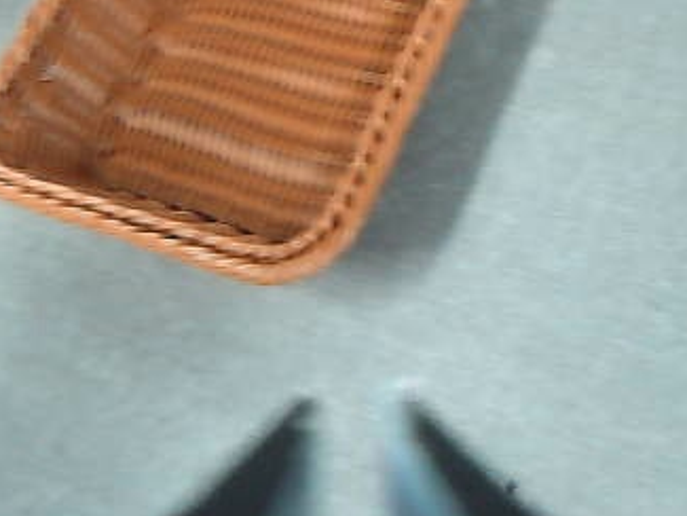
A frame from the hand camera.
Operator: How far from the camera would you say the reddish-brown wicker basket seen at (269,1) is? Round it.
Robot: 0.47 m
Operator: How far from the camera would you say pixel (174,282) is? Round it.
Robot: 0.43 m
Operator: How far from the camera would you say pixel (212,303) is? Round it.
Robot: 0.42 m
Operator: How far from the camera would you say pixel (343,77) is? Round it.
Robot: 0.44 m
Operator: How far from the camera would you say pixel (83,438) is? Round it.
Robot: 0.41 m
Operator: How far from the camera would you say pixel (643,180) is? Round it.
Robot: 0.39 m
